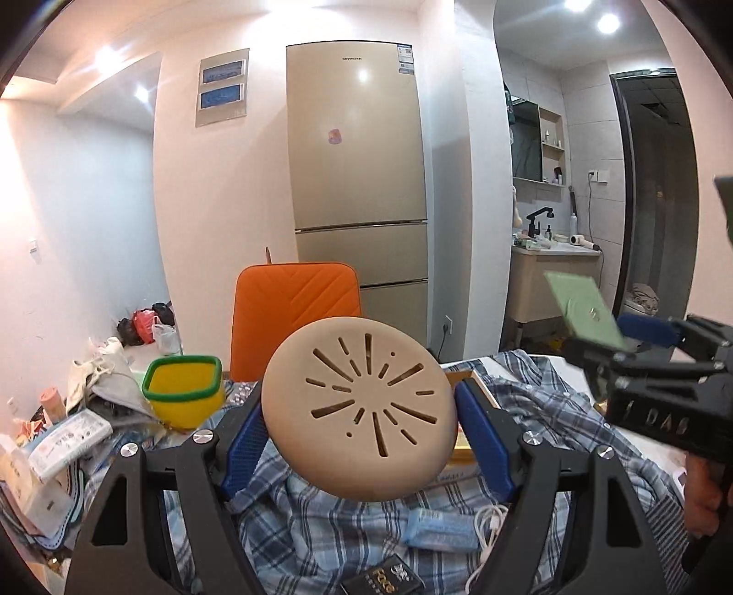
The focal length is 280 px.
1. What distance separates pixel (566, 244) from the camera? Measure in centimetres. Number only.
151.1
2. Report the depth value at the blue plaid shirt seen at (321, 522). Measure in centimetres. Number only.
23.5
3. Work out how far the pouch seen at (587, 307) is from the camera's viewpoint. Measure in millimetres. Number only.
147
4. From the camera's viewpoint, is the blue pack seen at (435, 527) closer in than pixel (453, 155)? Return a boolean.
True
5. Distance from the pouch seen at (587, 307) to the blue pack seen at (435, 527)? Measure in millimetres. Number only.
242
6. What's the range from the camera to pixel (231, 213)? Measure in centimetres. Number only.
139.1
